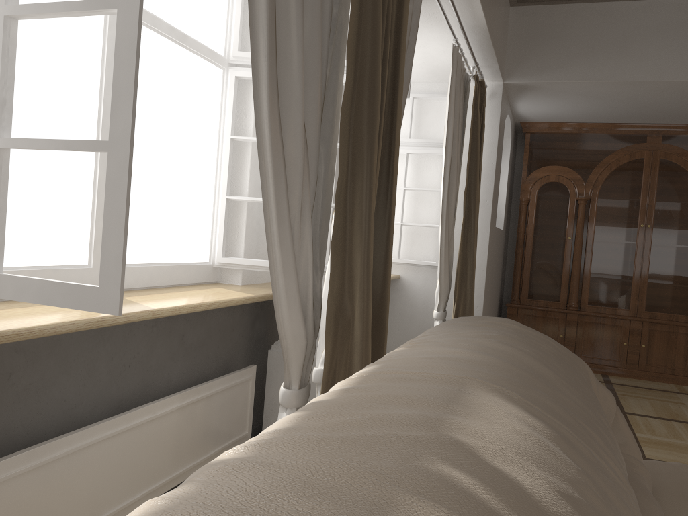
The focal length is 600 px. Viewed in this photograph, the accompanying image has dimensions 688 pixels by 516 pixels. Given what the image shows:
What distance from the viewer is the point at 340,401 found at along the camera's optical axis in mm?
646

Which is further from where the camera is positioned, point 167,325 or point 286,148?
point 167,325

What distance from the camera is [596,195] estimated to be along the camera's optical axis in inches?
218

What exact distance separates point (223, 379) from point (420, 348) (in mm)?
1635

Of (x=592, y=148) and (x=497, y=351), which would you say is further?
(x=592, y=148)

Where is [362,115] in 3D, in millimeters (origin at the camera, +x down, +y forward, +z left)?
(-394, 1644, -51)

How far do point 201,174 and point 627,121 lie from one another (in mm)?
4229

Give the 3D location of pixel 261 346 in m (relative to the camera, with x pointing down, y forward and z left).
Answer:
(0.45, 3.03, 0.42)

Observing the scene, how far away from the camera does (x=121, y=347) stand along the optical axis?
2029 mm

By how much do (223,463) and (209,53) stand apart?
2388 mm

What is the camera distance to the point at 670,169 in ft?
17.5

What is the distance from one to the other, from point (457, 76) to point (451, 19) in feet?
1.18

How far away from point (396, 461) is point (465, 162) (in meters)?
4.24

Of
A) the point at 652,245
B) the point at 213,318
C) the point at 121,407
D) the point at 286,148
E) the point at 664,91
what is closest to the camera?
the point at 286,148

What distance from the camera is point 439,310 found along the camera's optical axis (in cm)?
399

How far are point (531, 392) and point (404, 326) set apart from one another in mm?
3898

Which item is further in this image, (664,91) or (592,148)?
(592,148)

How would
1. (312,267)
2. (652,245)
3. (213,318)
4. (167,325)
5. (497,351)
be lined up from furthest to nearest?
(652,245)
(213,318)
(167,325)
(312,267)
(497,351)

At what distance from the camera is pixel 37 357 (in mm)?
1695

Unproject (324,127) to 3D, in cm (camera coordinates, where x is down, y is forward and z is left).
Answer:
(-38, 175, 6)

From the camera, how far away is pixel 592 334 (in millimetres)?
5524

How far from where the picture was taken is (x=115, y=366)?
6.58ft

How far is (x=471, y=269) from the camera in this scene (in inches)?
153
